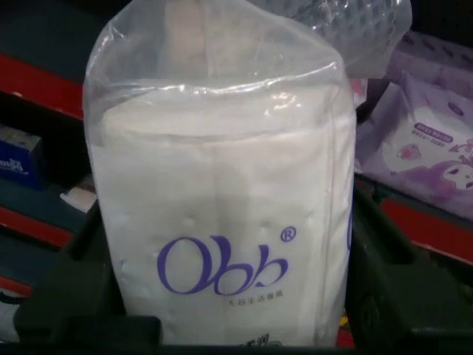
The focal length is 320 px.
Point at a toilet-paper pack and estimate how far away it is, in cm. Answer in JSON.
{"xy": [439, 141], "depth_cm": 32.5}
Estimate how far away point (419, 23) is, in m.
0.478
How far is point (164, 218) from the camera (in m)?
0.071
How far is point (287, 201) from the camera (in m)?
0.071
